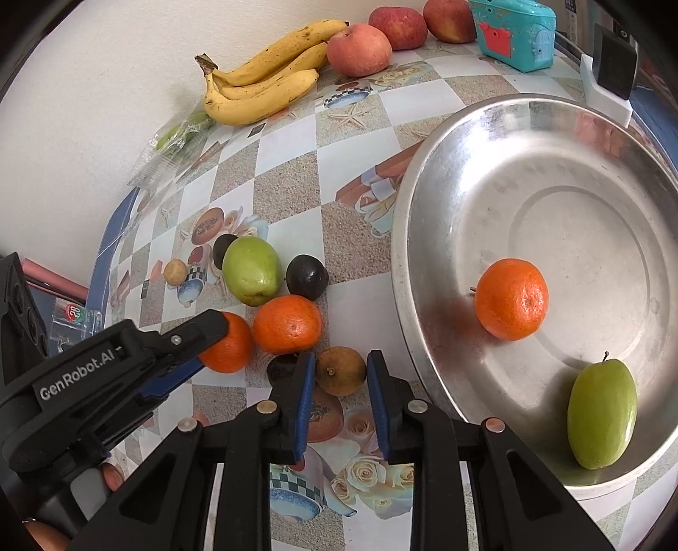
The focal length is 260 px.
In this image, the depth of the spot at (360, 96) is roughly 0.205 m.
Given the spot at (402, 185) and the spot at (129, 190), the farther one from the lens is the spot at (129, 190).
Seen from the camera, the spot at (222, 291) lies at a depth of 0.203 m.
Of the pair the spot at (273, 415) and the spot at (350, 201), the one farther out is the spot at (350, 201).
The camera's distance to the spot at (350, 74) comes out to 0.216 m.
